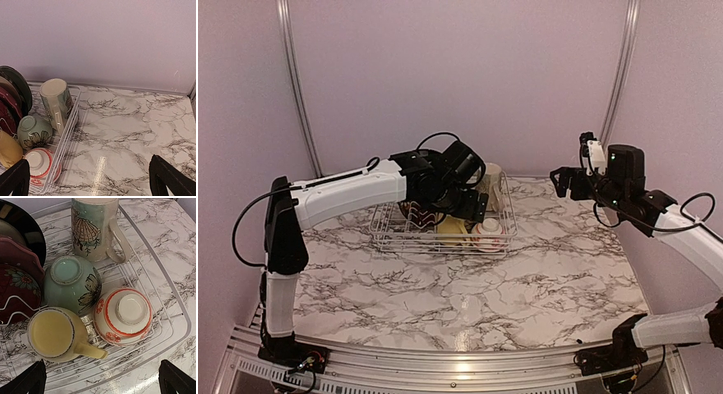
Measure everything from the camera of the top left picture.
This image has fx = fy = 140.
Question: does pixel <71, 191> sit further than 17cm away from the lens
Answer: yes

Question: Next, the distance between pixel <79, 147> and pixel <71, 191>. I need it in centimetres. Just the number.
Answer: 13.2

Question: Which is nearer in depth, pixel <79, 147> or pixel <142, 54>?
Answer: pixel <79, 147>

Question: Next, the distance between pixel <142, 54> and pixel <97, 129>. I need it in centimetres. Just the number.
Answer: 29.4

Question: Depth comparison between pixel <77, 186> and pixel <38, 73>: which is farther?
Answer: pixel <38, 73>

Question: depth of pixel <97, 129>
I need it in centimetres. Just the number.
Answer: 43.8

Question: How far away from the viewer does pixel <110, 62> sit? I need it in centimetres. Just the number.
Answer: 51.1

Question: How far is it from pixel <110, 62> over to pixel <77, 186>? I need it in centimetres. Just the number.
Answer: 42.2

